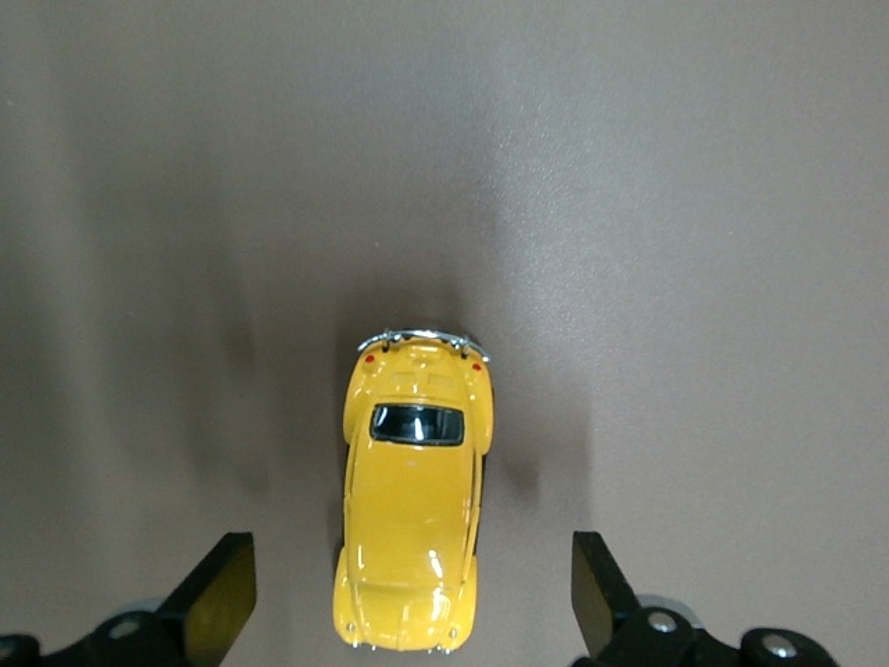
Pointing the fingers straight at the yellow beetle car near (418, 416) calls for a shift of 0.1 in right and 1.7 in up.
Relative to the camera, the yellow beetle car sits at a depth of 5.7 in.
